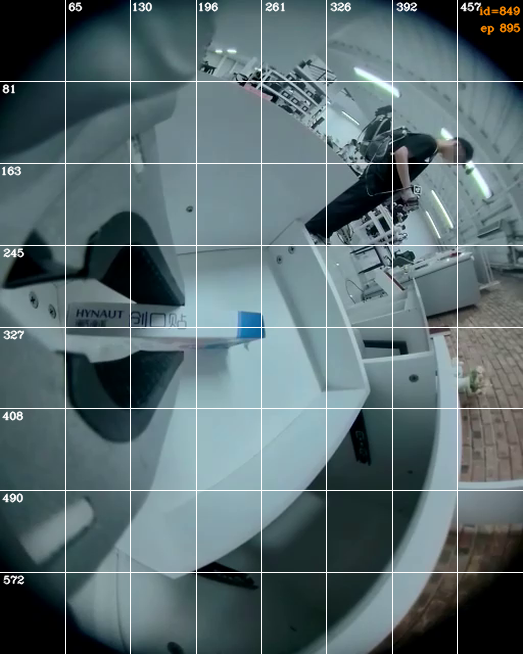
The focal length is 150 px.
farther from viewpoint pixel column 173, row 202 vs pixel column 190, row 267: pixel column 190, row 267
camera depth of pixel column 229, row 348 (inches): 7.7
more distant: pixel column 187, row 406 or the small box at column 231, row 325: pixel column 187, row 406
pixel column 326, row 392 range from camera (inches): 9.9
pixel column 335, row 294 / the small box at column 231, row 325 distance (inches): 6.6
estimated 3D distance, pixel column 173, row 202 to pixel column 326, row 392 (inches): 13.2
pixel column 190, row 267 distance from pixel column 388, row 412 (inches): 15.6
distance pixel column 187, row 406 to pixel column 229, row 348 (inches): 3.4
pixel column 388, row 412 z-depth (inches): 8.1
